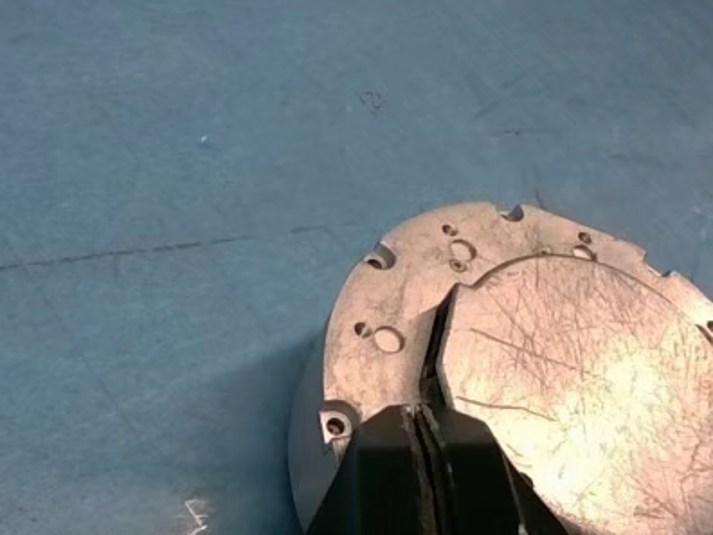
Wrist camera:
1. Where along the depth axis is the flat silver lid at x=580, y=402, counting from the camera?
That's 11.0 centimetres.
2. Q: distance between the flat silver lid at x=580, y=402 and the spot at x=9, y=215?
Close to 11.5 centimetres.
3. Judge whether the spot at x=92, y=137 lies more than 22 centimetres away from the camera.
no
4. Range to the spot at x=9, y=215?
Close to 14.4 centimetres.
